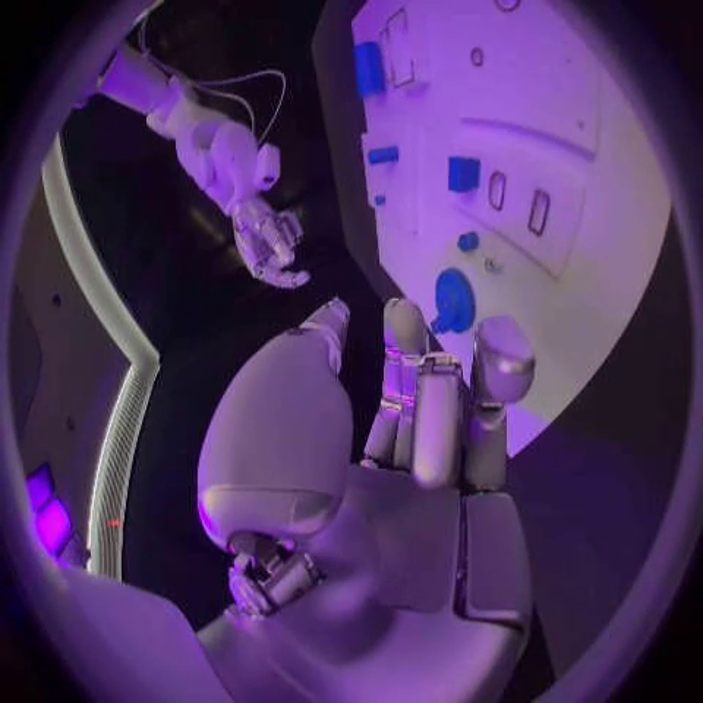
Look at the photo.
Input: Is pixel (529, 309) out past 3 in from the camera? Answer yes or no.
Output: yes
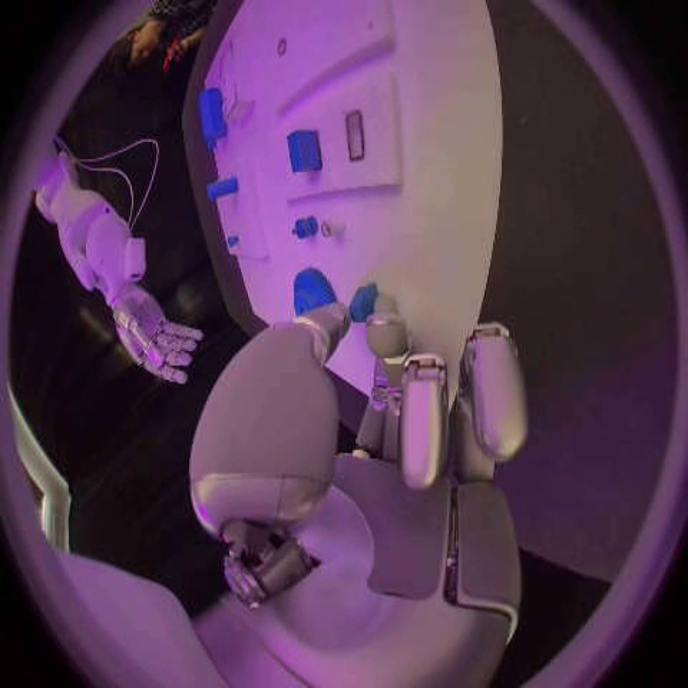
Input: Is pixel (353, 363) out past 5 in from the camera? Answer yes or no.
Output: yes
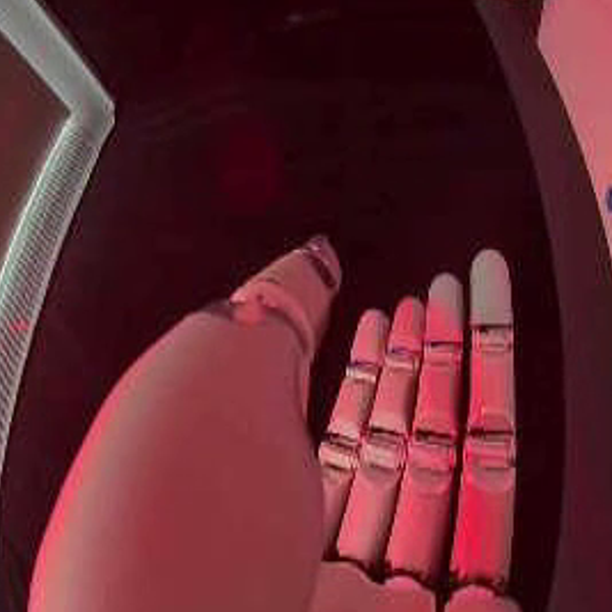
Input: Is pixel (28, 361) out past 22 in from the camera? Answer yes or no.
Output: yes
